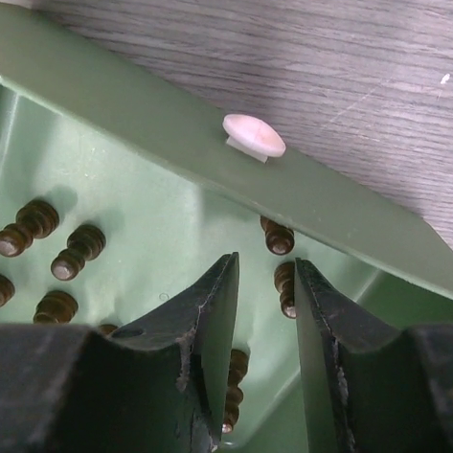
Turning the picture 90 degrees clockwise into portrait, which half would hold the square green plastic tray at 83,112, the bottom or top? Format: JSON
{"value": "top"}
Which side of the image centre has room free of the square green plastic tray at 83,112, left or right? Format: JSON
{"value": "right"}
